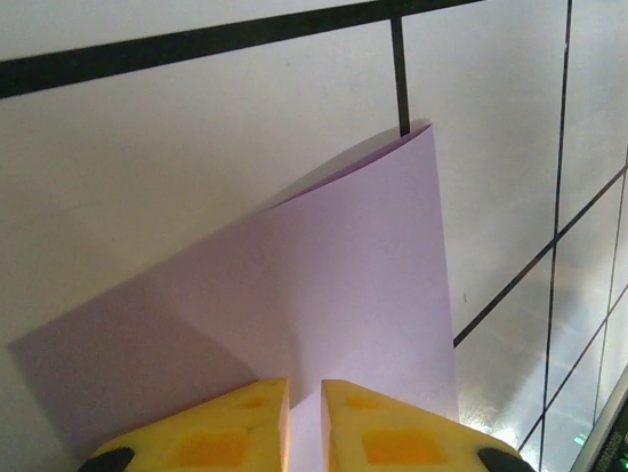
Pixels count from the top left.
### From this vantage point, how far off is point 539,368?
Somewhere near 217 millimeters.

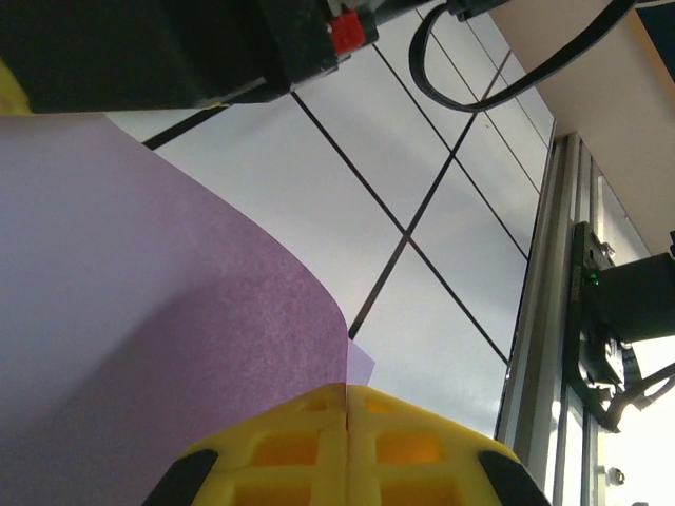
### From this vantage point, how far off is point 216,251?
Somewhere near 139 millimeters.

